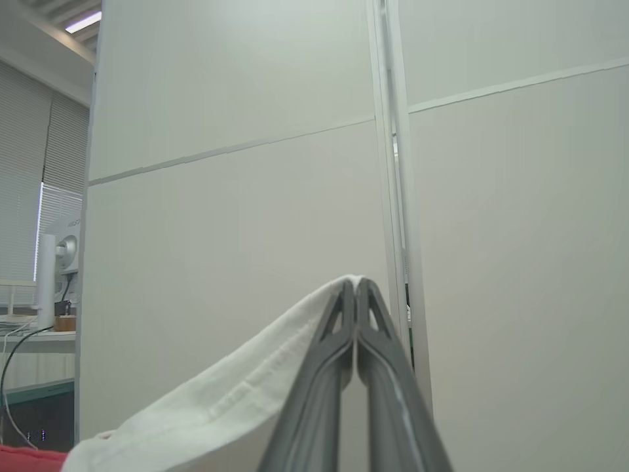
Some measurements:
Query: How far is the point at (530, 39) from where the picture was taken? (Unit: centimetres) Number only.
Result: 51.6
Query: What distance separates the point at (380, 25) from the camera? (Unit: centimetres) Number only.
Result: 62.5
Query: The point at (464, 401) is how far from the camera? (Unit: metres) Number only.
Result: 0.482
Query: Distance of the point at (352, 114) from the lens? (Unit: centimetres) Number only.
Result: 61.7
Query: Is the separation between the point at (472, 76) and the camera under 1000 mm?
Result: Yes.
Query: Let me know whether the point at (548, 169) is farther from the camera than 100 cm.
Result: No.
